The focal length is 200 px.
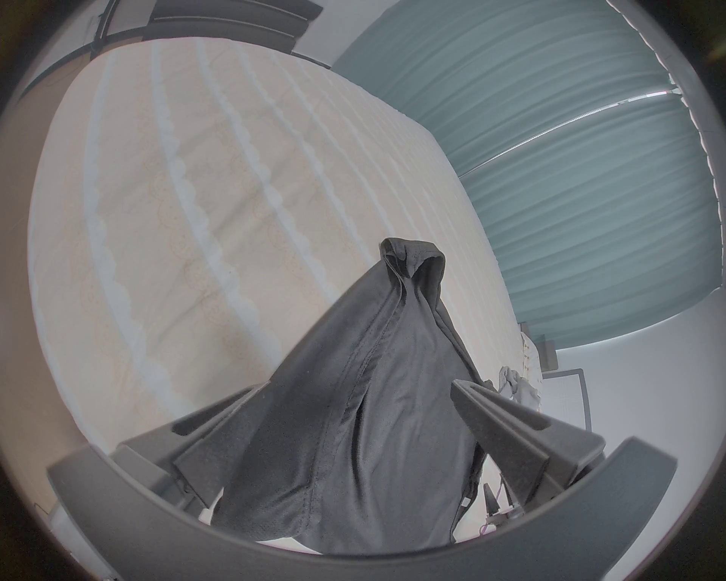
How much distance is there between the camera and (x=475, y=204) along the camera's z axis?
1.253 metres

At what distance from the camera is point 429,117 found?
1.109 meters

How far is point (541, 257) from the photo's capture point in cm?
111.6

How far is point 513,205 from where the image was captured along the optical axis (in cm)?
109.5

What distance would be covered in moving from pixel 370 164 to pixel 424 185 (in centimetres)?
21.8

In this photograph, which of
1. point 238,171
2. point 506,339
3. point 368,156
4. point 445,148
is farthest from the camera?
point 445,148

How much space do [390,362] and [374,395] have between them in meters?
0.041

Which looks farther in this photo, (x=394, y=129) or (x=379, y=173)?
(x=394, y=129)

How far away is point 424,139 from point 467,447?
3.608ft

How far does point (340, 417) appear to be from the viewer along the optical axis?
148mm

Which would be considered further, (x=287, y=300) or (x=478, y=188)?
(x=478, y=188)

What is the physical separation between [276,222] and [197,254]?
0.074 meters

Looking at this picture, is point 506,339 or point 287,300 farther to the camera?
point 506,339

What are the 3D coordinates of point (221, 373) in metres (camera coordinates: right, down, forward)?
(-0.094, 0.055, 0.108)

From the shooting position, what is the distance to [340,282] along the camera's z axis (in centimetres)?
19.7

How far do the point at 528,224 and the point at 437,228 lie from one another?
1.242 meters

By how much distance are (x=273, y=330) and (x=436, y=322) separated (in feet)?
0.793

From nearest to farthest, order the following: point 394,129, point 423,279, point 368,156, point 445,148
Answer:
point 423,279
point 368,156
point 394,129
point 445,148

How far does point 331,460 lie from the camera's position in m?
0.129

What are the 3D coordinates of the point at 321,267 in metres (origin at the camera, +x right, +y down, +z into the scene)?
(-0.039, -0.022, 0.187)

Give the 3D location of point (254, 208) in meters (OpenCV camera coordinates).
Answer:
(-0.095, -0.073, 0.152)

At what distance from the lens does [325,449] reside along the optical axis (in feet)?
0.423

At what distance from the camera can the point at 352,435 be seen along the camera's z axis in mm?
149
